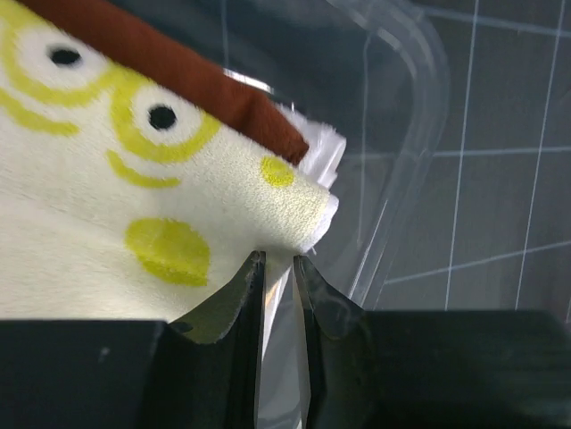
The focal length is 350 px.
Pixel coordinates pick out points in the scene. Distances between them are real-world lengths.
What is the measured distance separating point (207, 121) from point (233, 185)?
0.093ft

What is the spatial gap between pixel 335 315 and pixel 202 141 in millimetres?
93

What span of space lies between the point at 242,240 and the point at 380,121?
17.2cm

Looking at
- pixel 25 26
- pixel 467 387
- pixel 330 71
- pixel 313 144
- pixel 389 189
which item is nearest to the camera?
pixel 467 387

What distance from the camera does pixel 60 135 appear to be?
0.130m

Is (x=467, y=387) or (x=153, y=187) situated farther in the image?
(x=153, y=187)

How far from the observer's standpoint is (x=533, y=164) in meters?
0.351

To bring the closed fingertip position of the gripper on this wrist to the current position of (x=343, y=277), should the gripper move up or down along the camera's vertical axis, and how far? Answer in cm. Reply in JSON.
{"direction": "down", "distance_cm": 3.2}

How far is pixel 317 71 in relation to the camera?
9.51 inches

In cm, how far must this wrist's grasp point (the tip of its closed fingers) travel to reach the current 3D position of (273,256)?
1.0

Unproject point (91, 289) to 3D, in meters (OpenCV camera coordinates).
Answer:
(-0.082, 0.030, 0.146)

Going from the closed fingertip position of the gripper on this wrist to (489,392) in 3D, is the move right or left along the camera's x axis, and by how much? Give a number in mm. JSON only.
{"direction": "right", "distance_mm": 21}

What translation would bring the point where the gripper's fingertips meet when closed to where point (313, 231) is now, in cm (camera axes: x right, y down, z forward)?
(1.5, -1.2, 0.5)

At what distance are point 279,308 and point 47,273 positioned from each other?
164 millimetres

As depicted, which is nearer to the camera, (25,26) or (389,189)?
(25,26)

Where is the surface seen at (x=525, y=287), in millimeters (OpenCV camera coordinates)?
(269, 79, 389)

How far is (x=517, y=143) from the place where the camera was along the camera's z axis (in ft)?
1.103

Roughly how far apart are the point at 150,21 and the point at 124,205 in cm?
11.9

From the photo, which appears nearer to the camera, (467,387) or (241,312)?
(467,387)

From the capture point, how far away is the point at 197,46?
0.208 metres

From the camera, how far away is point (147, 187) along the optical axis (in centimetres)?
14.1

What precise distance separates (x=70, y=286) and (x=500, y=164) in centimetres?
35.8

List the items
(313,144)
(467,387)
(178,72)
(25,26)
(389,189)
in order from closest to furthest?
(467,387) < (25,26) < (178,72) < (313,144) < (389,189)

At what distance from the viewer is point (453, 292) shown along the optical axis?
1.125 ft

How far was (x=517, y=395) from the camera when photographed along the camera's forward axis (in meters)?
0.030

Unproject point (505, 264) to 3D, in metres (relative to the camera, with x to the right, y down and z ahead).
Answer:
(0.231, 0.050, 0.366)

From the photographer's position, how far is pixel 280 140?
17.4cm
